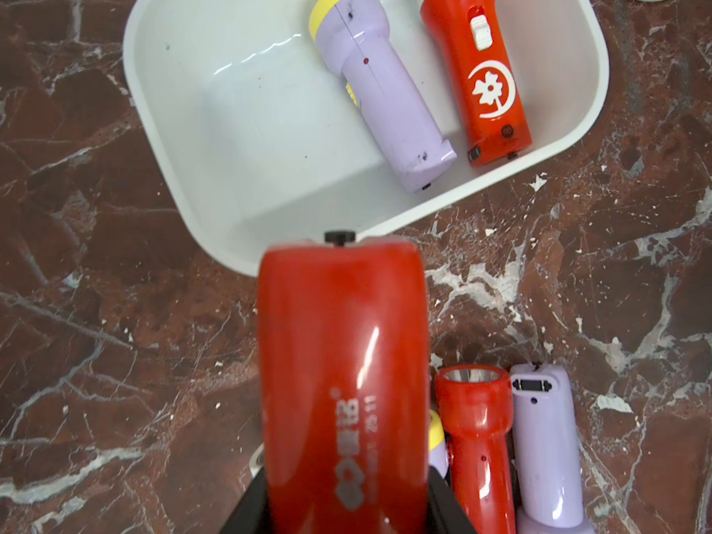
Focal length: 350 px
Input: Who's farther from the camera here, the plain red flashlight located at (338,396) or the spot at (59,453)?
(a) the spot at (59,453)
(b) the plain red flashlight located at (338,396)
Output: a
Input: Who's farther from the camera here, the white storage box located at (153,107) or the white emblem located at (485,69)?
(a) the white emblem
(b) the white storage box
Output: a
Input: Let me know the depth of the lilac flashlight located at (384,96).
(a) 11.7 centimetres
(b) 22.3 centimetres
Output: b
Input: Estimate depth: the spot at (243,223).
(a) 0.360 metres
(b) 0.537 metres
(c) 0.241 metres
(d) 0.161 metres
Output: c
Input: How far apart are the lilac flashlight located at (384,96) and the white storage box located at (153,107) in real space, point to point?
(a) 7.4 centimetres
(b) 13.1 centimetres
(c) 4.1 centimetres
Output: b
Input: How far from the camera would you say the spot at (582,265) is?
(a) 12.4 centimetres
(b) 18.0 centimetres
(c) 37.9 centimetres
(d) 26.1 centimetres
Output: d
